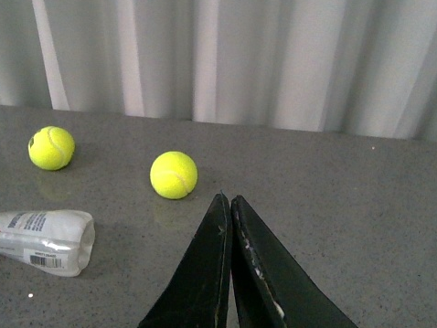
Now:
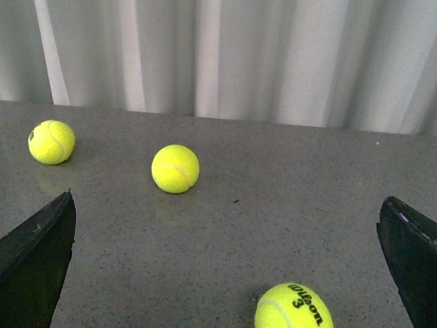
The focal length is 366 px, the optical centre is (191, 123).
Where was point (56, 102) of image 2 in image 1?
[55, 107]
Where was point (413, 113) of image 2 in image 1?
[409, 118]
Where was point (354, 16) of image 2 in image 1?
[350, 23]
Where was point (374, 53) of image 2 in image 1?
[370, 58]
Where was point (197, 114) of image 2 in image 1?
[195, 119]
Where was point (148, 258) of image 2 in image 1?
[147, 264]
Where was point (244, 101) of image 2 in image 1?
[242, 106]
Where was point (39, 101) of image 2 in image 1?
[39, 106]
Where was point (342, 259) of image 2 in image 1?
[337, 264]
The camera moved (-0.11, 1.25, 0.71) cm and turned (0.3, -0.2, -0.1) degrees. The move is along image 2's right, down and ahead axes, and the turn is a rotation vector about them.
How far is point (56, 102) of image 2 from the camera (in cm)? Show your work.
In image 1: (55, 107)
Lens distortion: small
Corrected for the turn = (55, 107) rotated by (-0.3, 0.2, 0.1) degrees = (57, 109)
Disparity in y = 109 - 102 = 7 px, too small to triangulate
Depth ≈ 74.6 cm
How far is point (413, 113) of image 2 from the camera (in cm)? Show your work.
In image 1: (409, 118)
Lens distortion: small
Corrected for the turn = (409, 118) rotated by (-0.3, 0.2, 0.1) degrees = (411, 120)
Disparity in y = 120 - 113 = 7 px, too small to triangulate
Depth ≈ 66.5 cm
